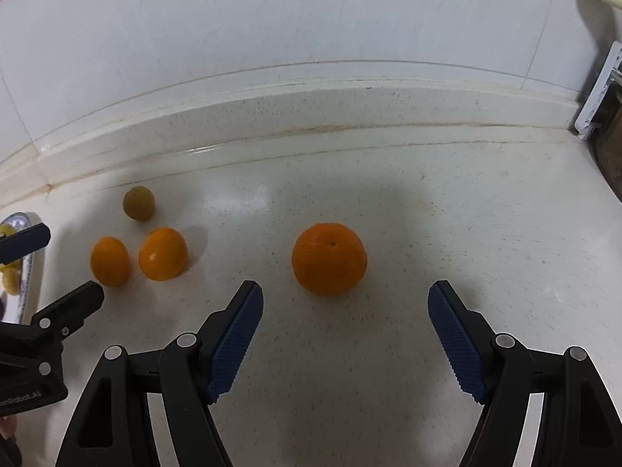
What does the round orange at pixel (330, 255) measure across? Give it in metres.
0.039 metres
